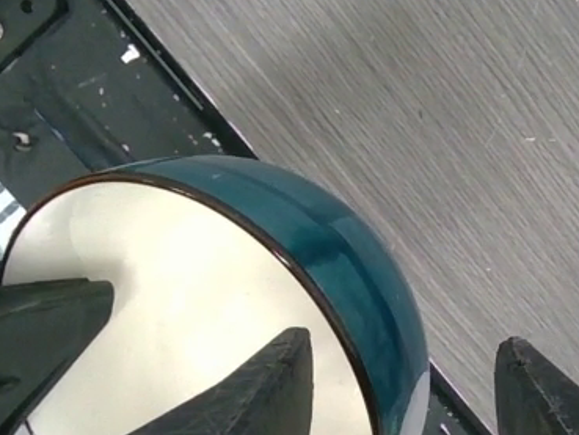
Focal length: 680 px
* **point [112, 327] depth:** 20.9 cm
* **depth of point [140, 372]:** 21.0 cm
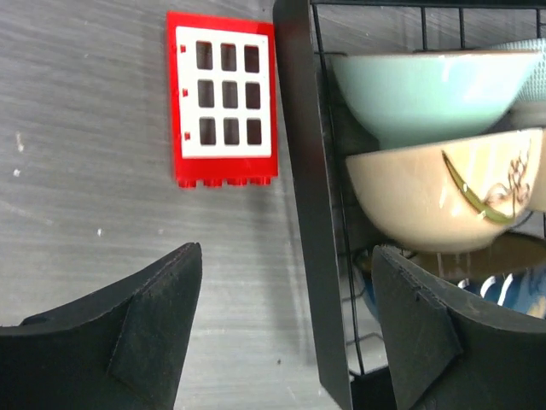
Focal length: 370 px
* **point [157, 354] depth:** 10.1 cm
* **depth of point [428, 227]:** 19.4 cm
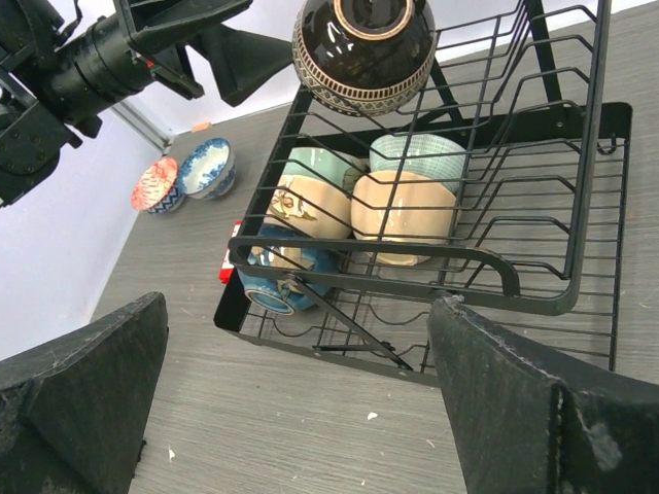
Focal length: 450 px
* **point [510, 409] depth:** 9.3 cm
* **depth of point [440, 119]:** 50.2 cm
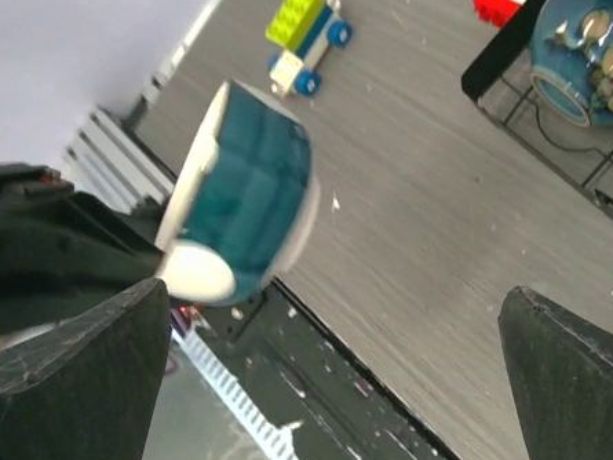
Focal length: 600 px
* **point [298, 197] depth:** 27.0 cm
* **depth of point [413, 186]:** 57.3 cm
